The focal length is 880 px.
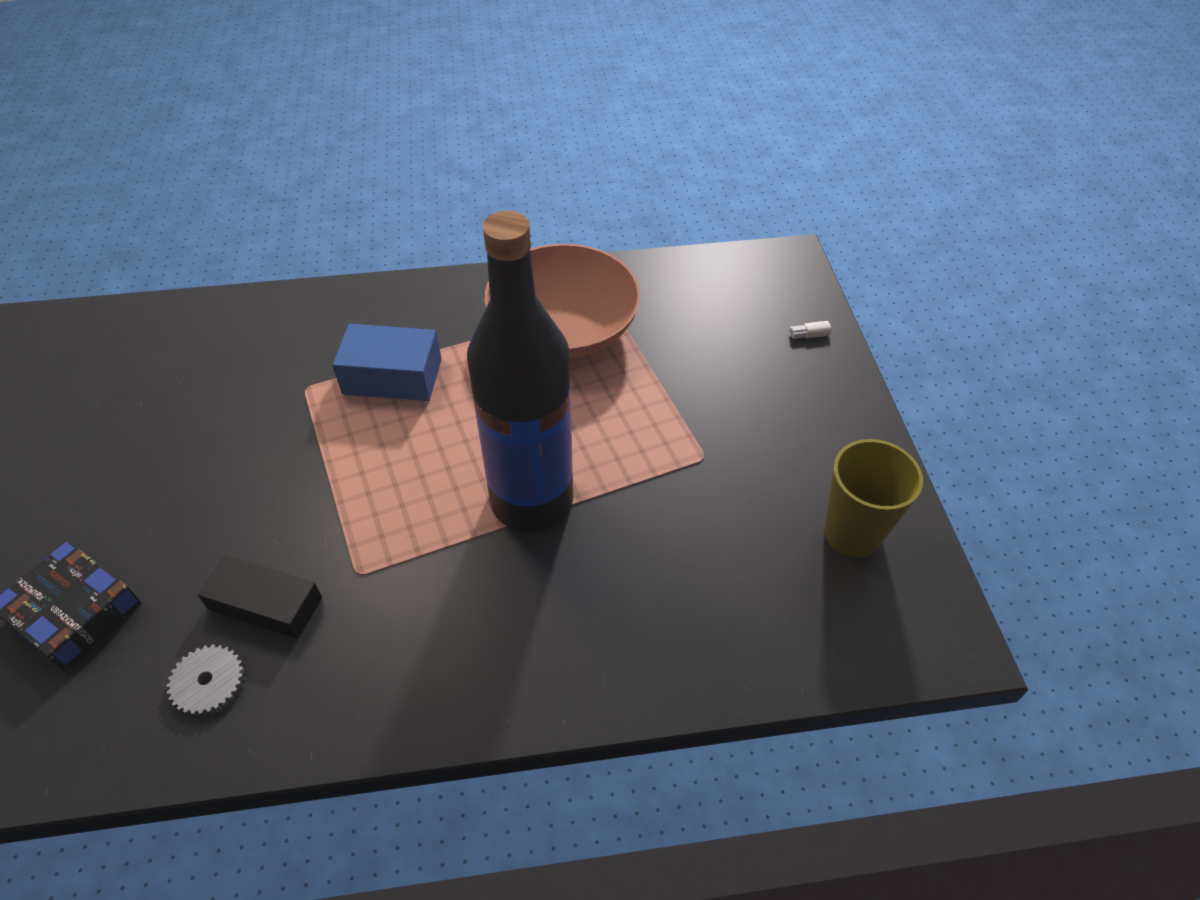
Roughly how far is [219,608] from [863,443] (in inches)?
21.48

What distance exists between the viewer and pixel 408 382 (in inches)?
33.34

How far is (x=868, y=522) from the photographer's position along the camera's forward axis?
0.706 meters

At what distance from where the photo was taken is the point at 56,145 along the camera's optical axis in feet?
7.224

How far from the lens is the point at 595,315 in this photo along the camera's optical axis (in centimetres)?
93.9

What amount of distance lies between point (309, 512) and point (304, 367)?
0.603 ft

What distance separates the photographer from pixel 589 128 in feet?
7.435

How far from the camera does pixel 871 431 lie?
849 millimetres

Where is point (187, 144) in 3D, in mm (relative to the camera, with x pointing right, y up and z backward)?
(-1041, 771, -2209)

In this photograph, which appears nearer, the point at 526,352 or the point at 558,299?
the point at 526,352

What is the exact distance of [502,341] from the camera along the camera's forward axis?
0.610 m

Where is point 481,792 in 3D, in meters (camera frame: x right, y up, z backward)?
(-0.166, -0.480, -1.227)

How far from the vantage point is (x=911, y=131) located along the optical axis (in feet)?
7.440

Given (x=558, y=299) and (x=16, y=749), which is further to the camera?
(x=558, y=299)

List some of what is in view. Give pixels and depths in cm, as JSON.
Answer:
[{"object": "gear", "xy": [210, 693], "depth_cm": 67.1}, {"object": "box", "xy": [66, 605], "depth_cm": 69.4}]

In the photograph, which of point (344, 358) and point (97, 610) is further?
point (344, 358)

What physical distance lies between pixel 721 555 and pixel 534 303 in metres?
0.290

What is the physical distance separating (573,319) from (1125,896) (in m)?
0.674
